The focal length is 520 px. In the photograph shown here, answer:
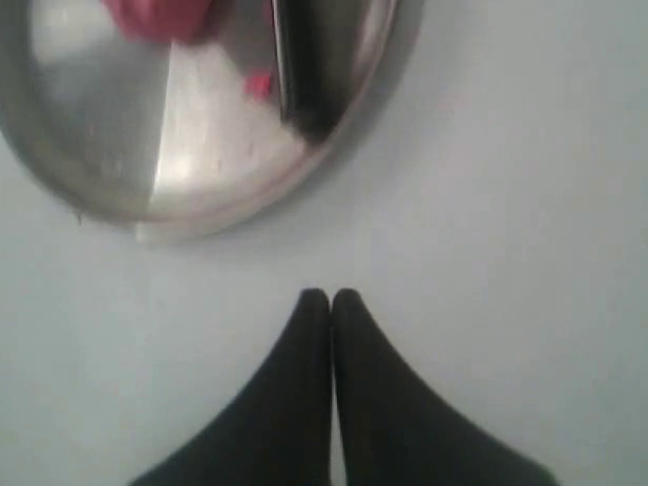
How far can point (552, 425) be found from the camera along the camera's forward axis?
10.08 inches

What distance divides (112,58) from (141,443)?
0.228 m

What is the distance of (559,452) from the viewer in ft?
0.835

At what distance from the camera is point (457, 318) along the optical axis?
270 mm

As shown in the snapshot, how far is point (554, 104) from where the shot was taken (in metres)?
0.266

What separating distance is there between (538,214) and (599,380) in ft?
0.274

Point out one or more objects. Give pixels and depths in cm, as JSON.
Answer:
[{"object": "dough", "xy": [158, 12], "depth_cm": 27.8}, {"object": "plate", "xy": [111, 130], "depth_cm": 30.8}, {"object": "knife handle", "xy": [300, 66], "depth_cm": 28.3}]

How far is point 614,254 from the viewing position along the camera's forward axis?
25.6cm

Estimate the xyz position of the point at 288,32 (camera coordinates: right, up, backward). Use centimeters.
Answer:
(-2.0, 11.6, -28.1)

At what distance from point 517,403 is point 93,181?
0.857 feet

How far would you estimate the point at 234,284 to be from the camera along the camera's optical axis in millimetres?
297

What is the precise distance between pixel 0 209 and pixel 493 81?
31.2 centimetres

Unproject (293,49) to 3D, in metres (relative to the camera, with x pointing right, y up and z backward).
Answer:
(-0.017, 0.107, -0.282)

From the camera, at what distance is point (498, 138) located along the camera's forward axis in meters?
0.271

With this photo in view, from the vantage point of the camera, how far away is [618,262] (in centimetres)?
25.5
